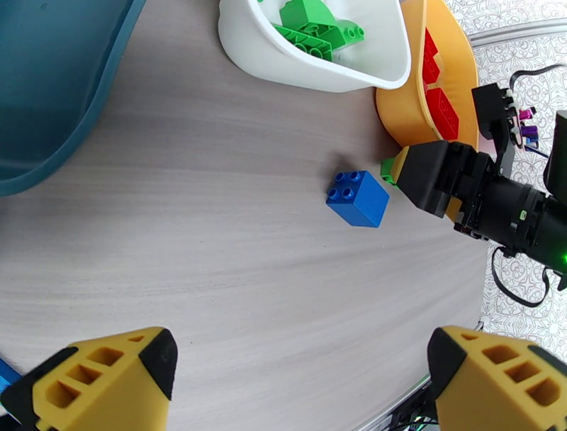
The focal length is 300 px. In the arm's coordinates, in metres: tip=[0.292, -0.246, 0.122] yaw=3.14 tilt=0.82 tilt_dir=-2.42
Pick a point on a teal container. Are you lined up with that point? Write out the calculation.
Teal container: pixel (75, 74)
Spot straight below the gripper: (184, 289)
Offset right in the picture ≈ -0.083 m
Offset up in the picture ≈ 0.131 m
Picture right, in the arm's axes = (cos(yaw), sin(yaw)) = (cos(3.14), sin(3.14)) = (-1.000, 0.002)
Picture up, in the arm's axes = (-sin(yaw), cos(yaw)) = (-0.002, -1.000)
Move = offset right × picture right + offset up × picture up = -0.083 × (-1.000, 0.002) + 0.131 × (-0.002, -1.000) = (0.083, -0.131) m
Goal = tip + move = (0.292, -0.246) + (0.083, -0.131) = (0.375, -0.377) m
Distance to move = √(0.083² + (-0.131)²) = 0.155 m
Lined up (within 0.02 m)? 0.155 ≥ 0.02, so no
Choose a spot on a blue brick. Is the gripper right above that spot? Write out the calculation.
Blue brick: pixel (357, 196)
Spot straight below the gripper: (184, 289)
Offset right in the picture ≈ 0.123 m
Offset up in the picture ≈ 0.063 m
Picture right, in the arm's axes = (cos(yaw), sin(yaw)) = (cos(3.14), sin(3.14)) = (-1.000, 0.002)
Picture up, in the arm's axes = (-sin(yaw), cos(yaw)) = (-0.002, -1.000)
Move = offset right × picture right + offset up × picture up = 0.123 × (-1.000, 0.002) + 0.063 × (-0.002, -1.000) = (-0.123, -0.063) m
Goal = tip + move = (0.292, -0.246) + (-0.123, -0.063) = (0.169, -0.309) m
Distance to move = √((-0.123)² + (-0.063)²) = 0.138 m
Lined up (within 0.02 m)? 0.138 ≥ 0.02, so no
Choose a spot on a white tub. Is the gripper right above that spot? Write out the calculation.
White tub: pixel (378, 62)
Spot straight below the gripper: (184, 289)
Offset right in the picture ≈ 0.149 m
Offset up in the picture ≈ 0.187 m
Picture right, in the arm's axes = (cos(yaw), sin(yaw)) = (cos(3.14), sin(3.14)) = (-1.000, 0.002)
Picture up, in the arm's axes = (-sin(yaw), cos(yaw)) = (-0.002, -1.000)
Move = offset right × picture right + offset up × picture up = 0.149 × (-1.000, 0.002) + 0.187 × (-0.002, -1.000) = (-0.149, -0.187) m
Goal = tip + move = (0.292, -0.246) + (-0.149, -0.187) = (0.143, -0.433) m
Distance to move = √((-0.149)² + (-0.187)²) = 0.239 m
Lined up (within 0.02 m)? 0.239 ≥ 0.02, so no
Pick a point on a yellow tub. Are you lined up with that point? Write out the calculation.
Yellow tub: pixel (404, 114)
Spot straight below the gripper: (184, 289)
Offset right in the picture ≈ 0.182 m
Offset up in the picture ≈ 0.143 m
Picture right, in the arm's axes = (cos(yaw), sin(yaw)) = (cos(3.14), sin(3.14)) = (-1.000, 0.002)
Picture up, in the arm's axes = (-sin(yaw), cos(yaw)) = (-0.002, -1.000)
Move = offset right × picture right + offset up × picture up = 0.182 × (-1.000, 0.002) + 0.143 × (-0.002, -1.000) = (-0.182, -0.143) m
Goal = tip + move = (0.292, -0.246) + (-0.182, -0.143) = (0.110, -0.389) m
Distance to move = √((-0.182)² + (-0.143)²) = 0.231 m
Lined up (within 0.02 m)? 0.231 ≥ 0.02, so no
